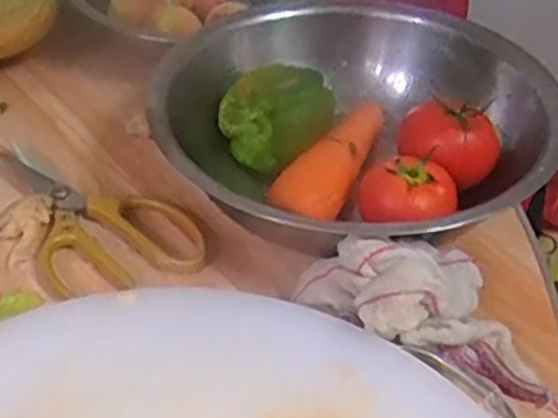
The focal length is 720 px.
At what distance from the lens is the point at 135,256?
51.9cm

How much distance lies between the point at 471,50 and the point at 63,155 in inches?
14.12

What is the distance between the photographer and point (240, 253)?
516mm

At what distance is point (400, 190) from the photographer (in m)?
0.50

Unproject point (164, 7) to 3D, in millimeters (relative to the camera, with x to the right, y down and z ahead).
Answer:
(-109, -192, 682)

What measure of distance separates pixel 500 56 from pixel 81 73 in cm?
39.5

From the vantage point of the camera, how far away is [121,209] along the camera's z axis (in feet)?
1.78

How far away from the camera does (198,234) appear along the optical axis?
1.740 ft

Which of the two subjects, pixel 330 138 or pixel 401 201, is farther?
pixel 330 138

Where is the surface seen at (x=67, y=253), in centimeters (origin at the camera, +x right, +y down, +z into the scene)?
(-15.3, 3.2, 51.6)

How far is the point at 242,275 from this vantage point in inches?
19.83

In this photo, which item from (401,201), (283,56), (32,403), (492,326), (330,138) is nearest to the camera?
(32,403)

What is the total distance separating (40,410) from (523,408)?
0.28m

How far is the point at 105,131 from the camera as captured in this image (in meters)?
0.64

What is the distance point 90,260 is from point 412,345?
23.5 centimetres

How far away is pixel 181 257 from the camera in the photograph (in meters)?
0.52

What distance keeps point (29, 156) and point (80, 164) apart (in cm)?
4.7

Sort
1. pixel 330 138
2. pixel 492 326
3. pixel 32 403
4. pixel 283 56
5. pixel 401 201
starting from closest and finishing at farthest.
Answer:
1. pixel 32 403
2. pixel 492 326
3. pixel 401 201
4. pixel 330 138
5. pixel 283 56

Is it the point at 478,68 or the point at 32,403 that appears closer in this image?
the point at 32,403

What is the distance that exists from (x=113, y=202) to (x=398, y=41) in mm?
280

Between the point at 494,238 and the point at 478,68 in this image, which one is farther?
the point at 478,68

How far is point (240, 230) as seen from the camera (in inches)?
20.74

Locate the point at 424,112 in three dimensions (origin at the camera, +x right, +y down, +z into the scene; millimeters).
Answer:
(112, -74, 556)
